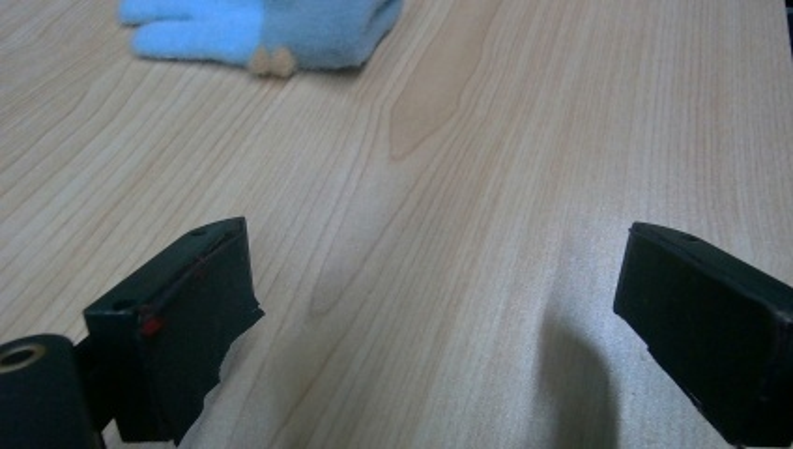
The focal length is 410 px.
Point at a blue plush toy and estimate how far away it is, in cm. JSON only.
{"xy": [273, 36], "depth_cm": 15.6}
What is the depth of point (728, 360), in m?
0.063
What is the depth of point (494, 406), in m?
0.097
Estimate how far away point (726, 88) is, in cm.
15.3
